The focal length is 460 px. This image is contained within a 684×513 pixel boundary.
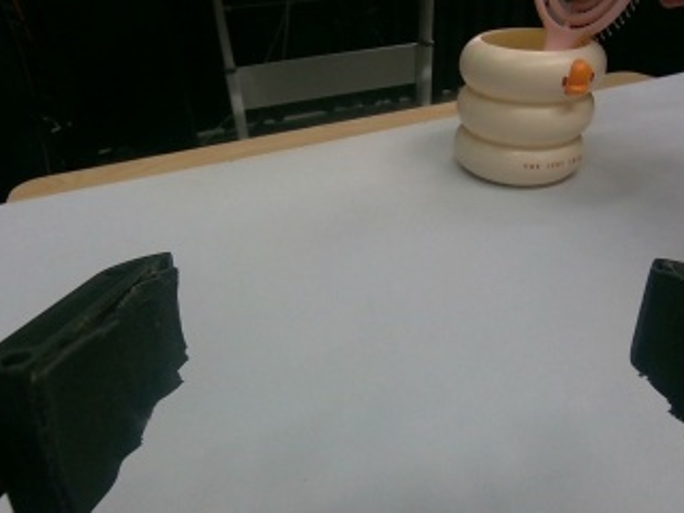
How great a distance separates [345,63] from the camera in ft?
5.642

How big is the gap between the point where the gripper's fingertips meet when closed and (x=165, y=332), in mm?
55

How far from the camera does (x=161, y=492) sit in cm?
17.5

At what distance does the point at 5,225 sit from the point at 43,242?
0.167ft

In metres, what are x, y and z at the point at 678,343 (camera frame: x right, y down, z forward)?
(0.060, 0.015, 0.079)

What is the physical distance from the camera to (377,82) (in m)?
1.798

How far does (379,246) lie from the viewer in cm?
29.6

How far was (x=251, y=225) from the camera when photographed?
32.6 cm

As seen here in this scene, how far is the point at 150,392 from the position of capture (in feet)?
0.256

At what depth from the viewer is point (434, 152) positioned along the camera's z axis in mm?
410

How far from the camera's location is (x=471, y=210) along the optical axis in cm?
32.6

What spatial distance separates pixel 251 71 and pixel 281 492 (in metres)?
1.668

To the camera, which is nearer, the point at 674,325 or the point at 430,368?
the point at 674,325

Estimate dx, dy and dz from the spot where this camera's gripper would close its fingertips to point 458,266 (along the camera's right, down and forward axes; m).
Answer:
(0.055, -0.001, 0.163)

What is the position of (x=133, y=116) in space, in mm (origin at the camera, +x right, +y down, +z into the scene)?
(-734, -495, 1657)

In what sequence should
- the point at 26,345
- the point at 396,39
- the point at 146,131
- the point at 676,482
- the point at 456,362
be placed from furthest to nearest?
the point at 396,39, the point at 146,131, the point at 456,362, the point at 676,482, the point at 26,345

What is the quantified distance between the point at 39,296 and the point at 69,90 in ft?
5.634

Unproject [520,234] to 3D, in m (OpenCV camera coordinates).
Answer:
(0.117, -0.015, 0.299)

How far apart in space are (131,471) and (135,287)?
14.2 centimetres

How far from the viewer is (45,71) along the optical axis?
1.644m

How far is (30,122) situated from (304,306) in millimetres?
1136

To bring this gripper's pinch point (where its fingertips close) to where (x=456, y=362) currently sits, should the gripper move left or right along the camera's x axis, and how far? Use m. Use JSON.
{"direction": "right", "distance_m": 0.039}

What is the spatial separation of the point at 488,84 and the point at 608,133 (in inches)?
7.29

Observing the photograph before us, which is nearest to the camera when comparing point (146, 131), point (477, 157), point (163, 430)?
point (163, 430)

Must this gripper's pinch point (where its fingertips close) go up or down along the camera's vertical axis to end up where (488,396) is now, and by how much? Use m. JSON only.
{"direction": "down", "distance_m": 0.055}

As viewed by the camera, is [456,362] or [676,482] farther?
[456,362]

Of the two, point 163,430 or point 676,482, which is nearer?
point 676,482
